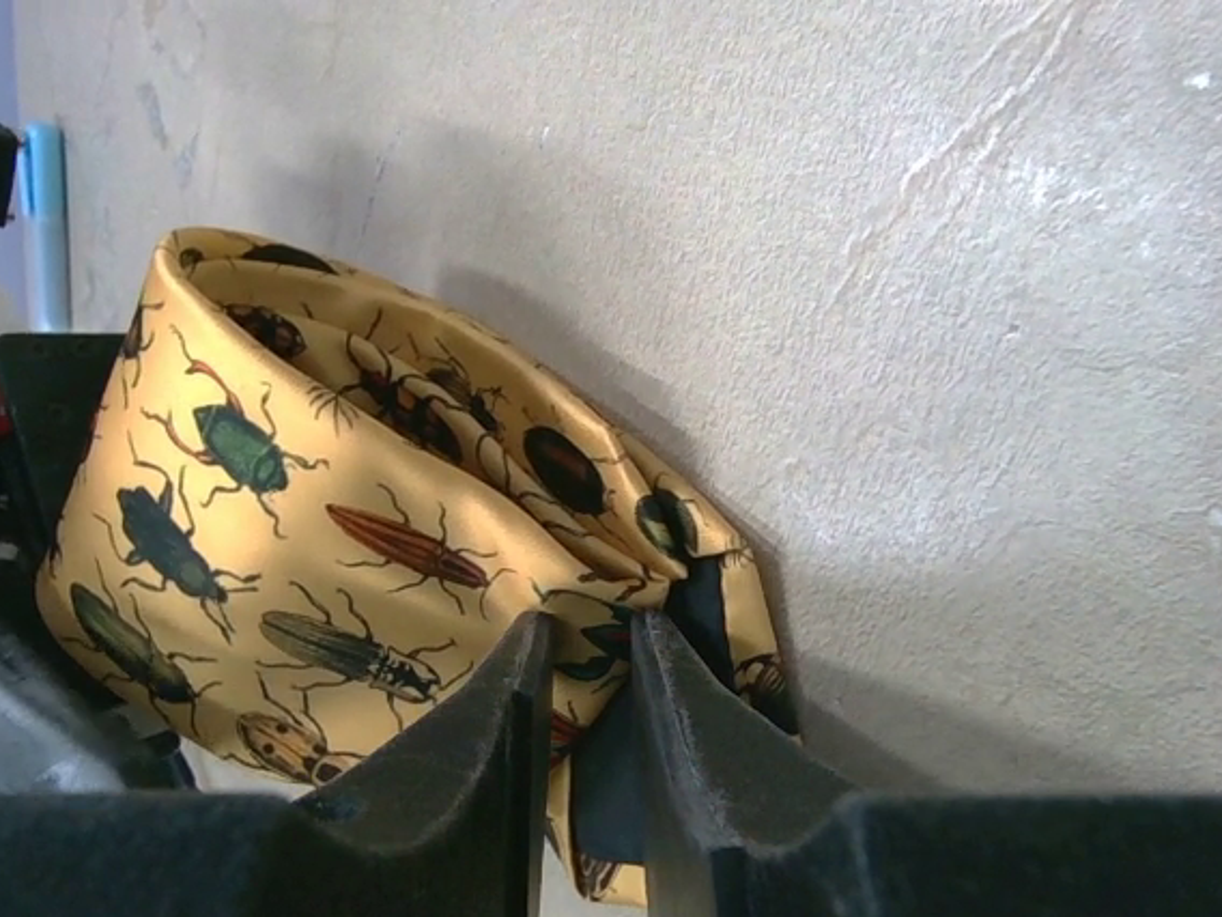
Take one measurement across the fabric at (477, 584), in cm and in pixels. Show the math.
Real span ~ 11.7 cm
Endpoints: (93, 438), (789, 703)
Span in the image = sqrt((789 - 93)**2 + (703 - 438)**2) = 745 px
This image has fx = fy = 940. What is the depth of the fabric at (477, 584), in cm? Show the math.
Depth = focal length * real span / span in the image = 940 * 11.7 / 745 = 14.8 cm
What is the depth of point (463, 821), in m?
0.069
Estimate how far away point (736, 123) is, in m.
0.128
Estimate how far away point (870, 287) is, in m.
0.115
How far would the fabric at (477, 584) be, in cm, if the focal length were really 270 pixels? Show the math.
Depth = focal length * real span / span in the image = 270 * 11.7 / 745 = 4.2 cm
